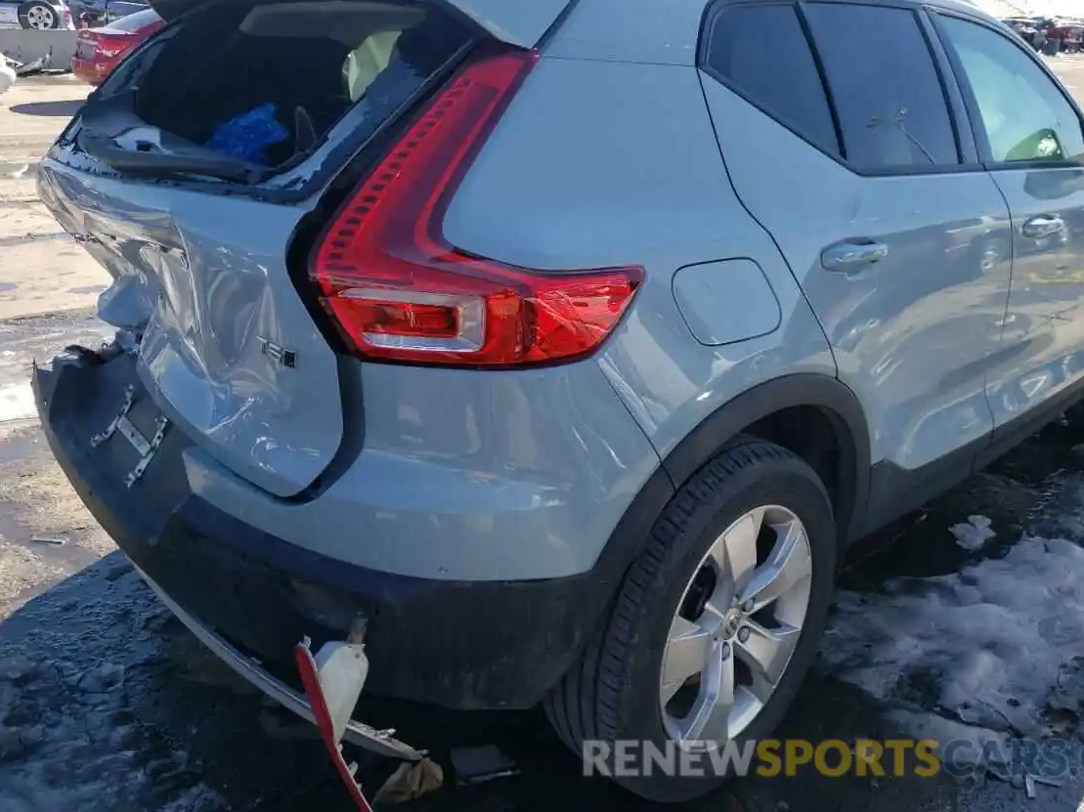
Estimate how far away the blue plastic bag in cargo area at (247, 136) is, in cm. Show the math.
Endpoints: (206, 142), (277, 111)
Actual span ≈ 19.6 cm
Span in pixels = √((277 - 206)² + (142 - 111)²) = 77 px
Focal length ≈ 1090 px
Depth = focal length × actual span / span in pixels = 1090 × 19.6 / 77 = 277.5 cm
